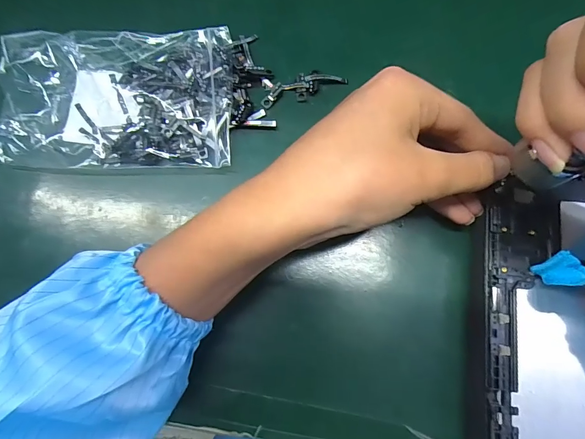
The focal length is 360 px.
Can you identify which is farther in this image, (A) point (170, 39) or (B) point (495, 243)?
(A) point (170, 39)

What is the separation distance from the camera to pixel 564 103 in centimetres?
12.3

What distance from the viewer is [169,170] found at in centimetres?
21.9

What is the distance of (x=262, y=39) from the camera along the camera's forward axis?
240mm

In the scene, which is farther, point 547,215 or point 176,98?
point 176,98

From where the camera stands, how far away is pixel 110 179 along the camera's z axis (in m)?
0.231

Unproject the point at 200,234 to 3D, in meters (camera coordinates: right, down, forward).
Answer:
(-0.038, 0.006, 0.149)

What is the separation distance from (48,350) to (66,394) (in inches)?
0.67

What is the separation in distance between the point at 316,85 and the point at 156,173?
11.5 cm

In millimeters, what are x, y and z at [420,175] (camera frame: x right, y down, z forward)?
(56, -19, 156)

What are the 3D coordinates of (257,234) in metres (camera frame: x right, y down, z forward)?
(-0.014, 0.006, 0.145)

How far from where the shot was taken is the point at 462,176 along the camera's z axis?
16.7 cm

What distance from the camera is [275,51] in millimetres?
238

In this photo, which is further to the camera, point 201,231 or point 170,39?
point 170,39

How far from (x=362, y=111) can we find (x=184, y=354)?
134 mm

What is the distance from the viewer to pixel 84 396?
0.417 ft

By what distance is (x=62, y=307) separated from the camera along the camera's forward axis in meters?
0.134

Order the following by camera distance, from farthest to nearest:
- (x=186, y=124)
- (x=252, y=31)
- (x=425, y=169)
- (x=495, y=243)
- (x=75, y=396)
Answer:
1. (x=252, y=31)
2. (x=186, y=124)
3. (x=495, y=243)
4. (x=425, y=169)
5. (x=75, y=396)

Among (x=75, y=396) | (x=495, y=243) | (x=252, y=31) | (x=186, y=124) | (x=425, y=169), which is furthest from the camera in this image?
(x=252, y=31)

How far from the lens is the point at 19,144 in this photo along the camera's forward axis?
215mm

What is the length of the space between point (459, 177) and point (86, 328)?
0.171 metres

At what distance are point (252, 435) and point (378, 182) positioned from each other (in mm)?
153

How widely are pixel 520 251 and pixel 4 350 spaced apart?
234mm
